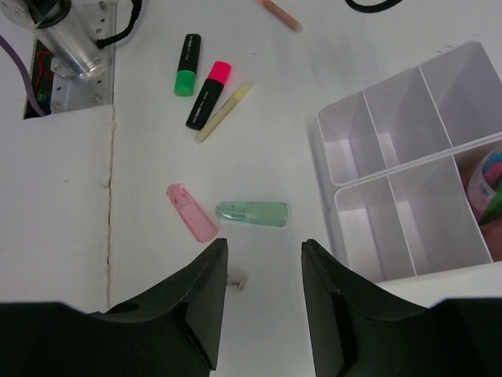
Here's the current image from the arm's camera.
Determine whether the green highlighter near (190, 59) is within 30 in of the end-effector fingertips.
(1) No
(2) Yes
2
